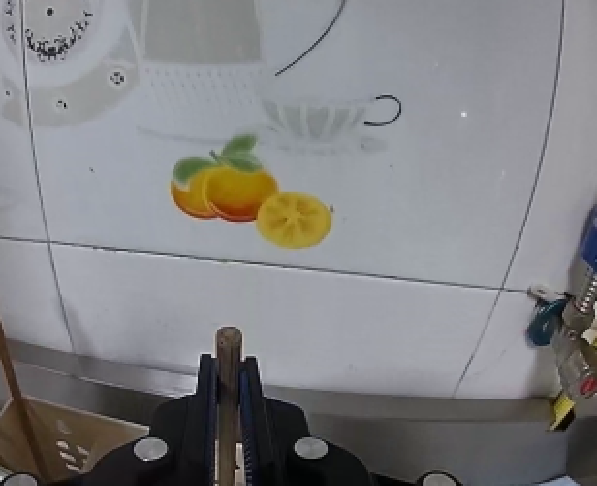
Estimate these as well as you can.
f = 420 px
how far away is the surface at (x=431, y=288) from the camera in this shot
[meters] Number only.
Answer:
0.277
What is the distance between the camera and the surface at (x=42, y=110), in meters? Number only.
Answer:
0.222
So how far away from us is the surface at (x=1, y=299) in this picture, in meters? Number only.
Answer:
0.296
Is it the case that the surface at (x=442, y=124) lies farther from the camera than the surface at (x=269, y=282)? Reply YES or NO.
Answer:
NO
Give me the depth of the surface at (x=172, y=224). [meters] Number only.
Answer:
0.260
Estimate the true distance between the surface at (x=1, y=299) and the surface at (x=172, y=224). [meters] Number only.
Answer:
0.189
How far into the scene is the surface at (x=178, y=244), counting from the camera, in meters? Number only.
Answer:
0.266
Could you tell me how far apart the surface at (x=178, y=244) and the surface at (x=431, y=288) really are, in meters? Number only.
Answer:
0.173
